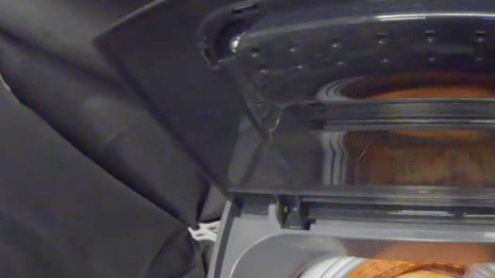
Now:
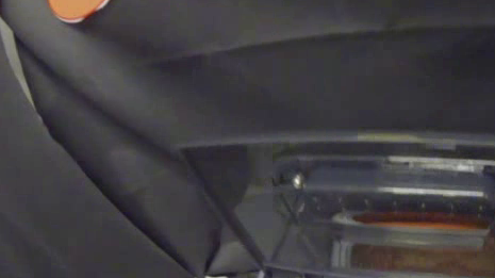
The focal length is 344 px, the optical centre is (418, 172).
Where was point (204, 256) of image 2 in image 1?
[195, 201]
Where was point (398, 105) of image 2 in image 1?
hidden
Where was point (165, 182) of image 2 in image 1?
[142, 128]
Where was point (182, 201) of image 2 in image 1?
[163, 146]
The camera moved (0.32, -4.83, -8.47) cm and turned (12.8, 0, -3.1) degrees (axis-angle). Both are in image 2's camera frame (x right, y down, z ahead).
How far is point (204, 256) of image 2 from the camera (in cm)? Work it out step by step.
Match in image 1: (195, 201)
Lens distortion: too large to triangulate
Depth ≈ 95.7 cm
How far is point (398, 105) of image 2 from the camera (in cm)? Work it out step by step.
Match in image 1: hidden, so can't triangulate
Depth ≈ 56.0 cm
